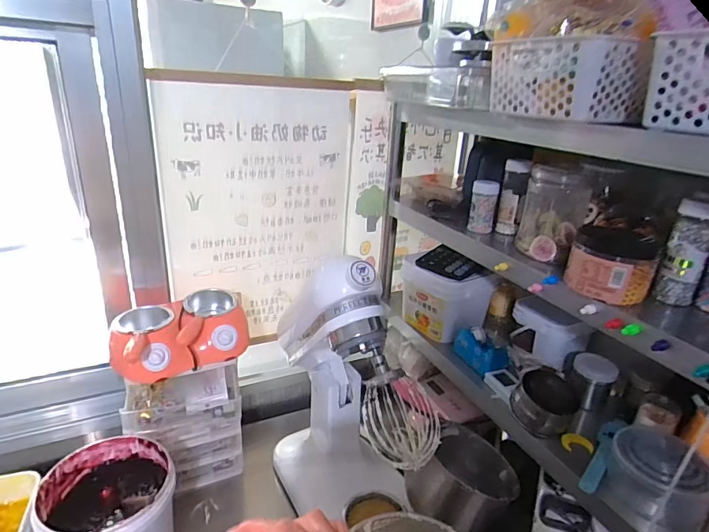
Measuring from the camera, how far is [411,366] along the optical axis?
40.07 inches

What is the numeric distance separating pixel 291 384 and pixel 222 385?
1.125ft

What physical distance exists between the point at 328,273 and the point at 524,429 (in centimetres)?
41.0

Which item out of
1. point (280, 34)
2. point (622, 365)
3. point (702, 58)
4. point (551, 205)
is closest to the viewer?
point (702, 58)

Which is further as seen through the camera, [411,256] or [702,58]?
[411,256]

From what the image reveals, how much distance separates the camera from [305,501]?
881 mm

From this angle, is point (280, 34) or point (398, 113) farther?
point (280, 34)

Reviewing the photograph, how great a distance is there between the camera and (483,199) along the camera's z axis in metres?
0.775

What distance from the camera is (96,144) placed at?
31.12 inches

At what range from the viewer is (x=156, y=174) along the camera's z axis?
2.739 feet

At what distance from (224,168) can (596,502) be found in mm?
833

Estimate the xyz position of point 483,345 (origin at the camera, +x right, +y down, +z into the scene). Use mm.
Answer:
(251, 154, 856)

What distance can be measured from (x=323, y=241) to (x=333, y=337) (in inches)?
13.34

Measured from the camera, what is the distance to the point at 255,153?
909 millimetres

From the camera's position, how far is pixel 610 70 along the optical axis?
53.0 cm

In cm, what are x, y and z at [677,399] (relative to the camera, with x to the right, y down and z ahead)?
(48.0, 19.8, 65.5)

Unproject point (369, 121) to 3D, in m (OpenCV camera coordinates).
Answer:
(0.035, -0.325, 0.990)

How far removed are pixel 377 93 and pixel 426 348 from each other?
558mm

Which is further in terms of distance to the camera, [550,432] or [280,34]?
[280,34]

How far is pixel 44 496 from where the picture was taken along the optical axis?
0.688 m

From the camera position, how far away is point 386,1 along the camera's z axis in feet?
4.568

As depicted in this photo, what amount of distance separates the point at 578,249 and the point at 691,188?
24.6cm

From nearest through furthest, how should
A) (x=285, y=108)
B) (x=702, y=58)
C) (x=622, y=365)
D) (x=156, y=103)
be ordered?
1. (x=702, y=58)
2. (x=622, y=365)
3. (x=156, y=103)
4. (x=285, y=108)
